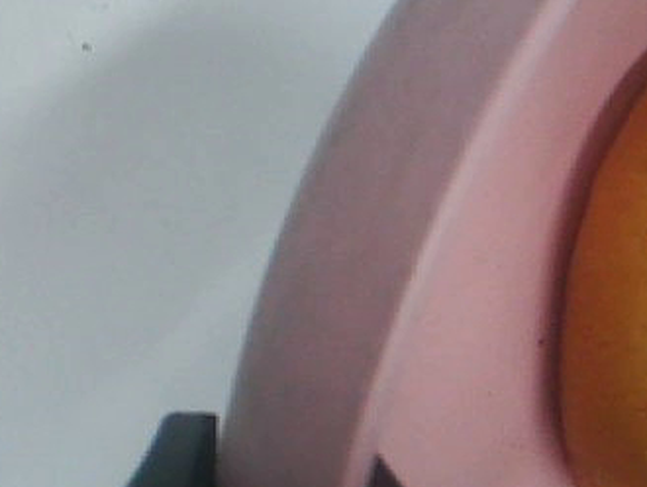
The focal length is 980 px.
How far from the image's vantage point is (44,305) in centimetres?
27.4

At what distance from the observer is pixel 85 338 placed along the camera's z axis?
0.942ft

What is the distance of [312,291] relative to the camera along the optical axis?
0.270 feet

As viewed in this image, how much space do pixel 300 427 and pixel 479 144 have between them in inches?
1.07

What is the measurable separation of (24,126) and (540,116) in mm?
169

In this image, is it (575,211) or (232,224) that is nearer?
(575,211)

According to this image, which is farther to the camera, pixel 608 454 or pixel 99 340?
pixel 99 340

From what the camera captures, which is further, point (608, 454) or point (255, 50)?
point (255, 50)

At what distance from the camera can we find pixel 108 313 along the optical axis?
292 millimetres

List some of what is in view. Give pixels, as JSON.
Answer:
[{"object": "round pink plate", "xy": [449, 246]}]

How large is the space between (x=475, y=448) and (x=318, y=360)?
0.218ft

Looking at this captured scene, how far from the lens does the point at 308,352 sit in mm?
82

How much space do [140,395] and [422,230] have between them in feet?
0.80

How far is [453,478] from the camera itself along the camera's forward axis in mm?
137

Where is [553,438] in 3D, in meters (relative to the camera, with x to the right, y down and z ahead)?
(0.036, 0.031, 0.159)

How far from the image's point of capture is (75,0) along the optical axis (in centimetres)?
26.8

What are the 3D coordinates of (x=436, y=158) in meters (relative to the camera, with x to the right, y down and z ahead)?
(0.009, -0.007, 0.077)

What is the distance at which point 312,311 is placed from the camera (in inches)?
3.23
